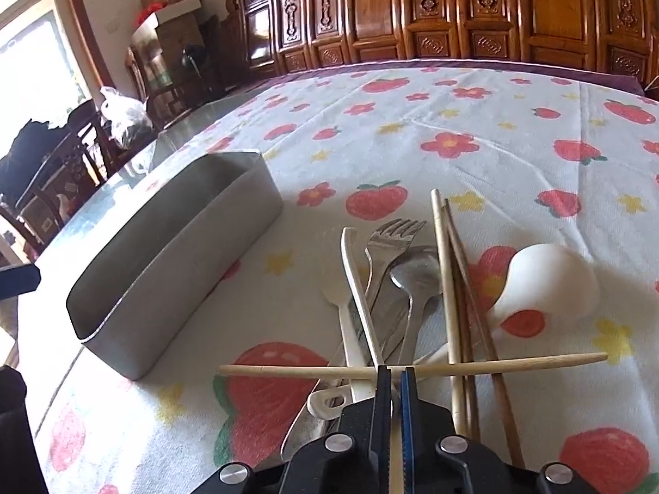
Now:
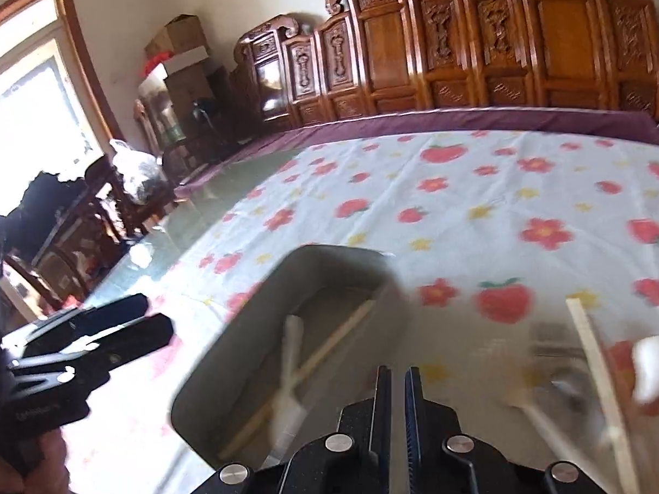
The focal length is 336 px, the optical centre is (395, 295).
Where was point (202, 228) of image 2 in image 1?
[160, 161]
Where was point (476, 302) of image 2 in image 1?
[347, 201]
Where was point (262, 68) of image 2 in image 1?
[252, 18]
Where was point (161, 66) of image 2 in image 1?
[153, 15]
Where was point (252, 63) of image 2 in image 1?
[243, 13]
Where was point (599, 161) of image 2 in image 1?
[546, 93]
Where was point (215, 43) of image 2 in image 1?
out of view
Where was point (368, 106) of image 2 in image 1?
[350, 55]
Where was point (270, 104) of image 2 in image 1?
[258, 53]
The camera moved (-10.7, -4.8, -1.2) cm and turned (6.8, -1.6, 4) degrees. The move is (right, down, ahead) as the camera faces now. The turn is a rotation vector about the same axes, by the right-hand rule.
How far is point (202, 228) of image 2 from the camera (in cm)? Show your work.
In image 1: (160, 161)
Lens distortion: too large to triangulate
Estimated depth ≈ 58.7 cm
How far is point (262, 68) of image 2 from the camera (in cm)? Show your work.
In image 1: (252, 18)
Lens distortion: too large to triangulate
Estimated depth ≈ 139.6 cm
